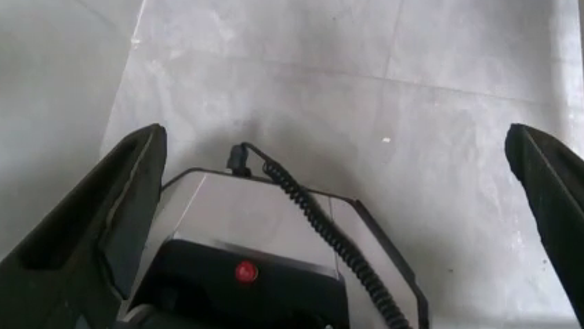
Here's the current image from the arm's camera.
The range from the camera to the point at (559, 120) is 29.0 in.
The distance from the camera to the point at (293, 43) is 34.9 in.
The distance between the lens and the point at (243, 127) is 35.3 in.
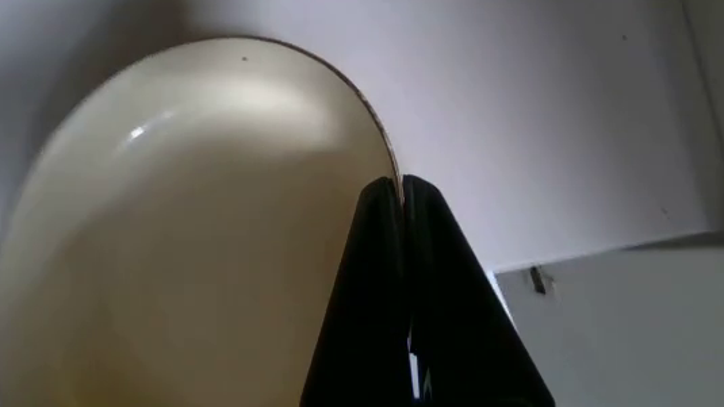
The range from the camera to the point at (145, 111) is 6.6 in.
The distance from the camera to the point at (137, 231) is 6.6 in.
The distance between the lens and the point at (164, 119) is 6.7 in.
